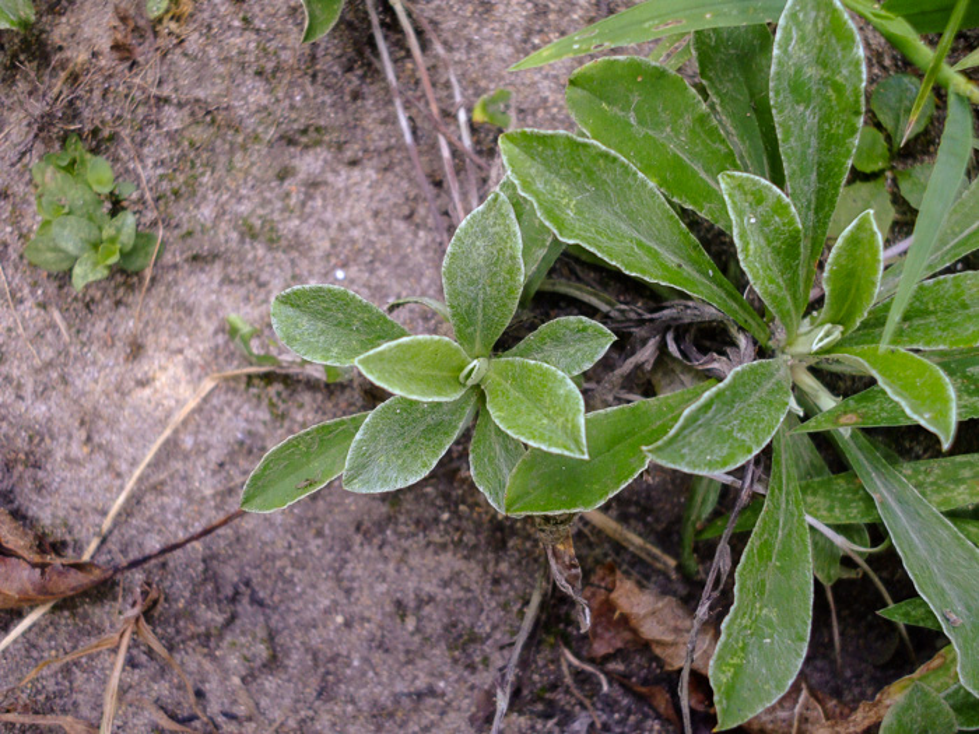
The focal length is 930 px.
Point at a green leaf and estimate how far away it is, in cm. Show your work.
Location: (767, 604)
Opposite edges: (741, 722), (783, 431)
Size in pixels = √((783 − 741)² + (722 − 431)²) = 294 px
Physical size ≈ 4.6 cm
Depth = focal length × physical size ÷ size in pixels = 930 × 4.6 ÷ 294 = 14.6 cm
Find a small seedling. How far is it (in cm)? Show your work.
Location: (84, 218)
Opposite edges: (56, 153), (108, 274)
Size in pixels = √((108 − 56)² + (274 − 153)²) = 132 px
Physical size ≈ 2.6 cm
Depth = focal length × physical size ÷ size in pixels = 930 × 2.6 ÷ 132 = 18.3 cm
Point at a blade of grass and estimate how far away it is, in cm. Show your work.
Location: (934, 203)
Opposite edges: (884, 346), (968, 102)
Size in pixels = √((968 − 884)² + (346 − 102)²) = 258 px
Physical size ≈ 3.9 cm
Depth = focal length × physical size ÷ size in pixels = 930 × 3.9 ÷ 258 = 14.1 cm
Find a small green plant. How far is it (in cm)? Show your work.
Location: (435, 378)
Opposite edges: (245, 487), (589, 319)
Size in pixels = √((589 − 245)² + (487 − 319)²) = 383 px
Physical size ≈ 6.0 cm
Depth = focal length × physical size ÷ size in pixels = 930 × 6.0 ÷ 383 = 14.6 cm
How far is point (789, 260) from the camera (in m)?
0.145
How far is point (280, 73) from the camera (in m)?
0.184
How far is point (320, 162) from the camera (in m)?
0.182
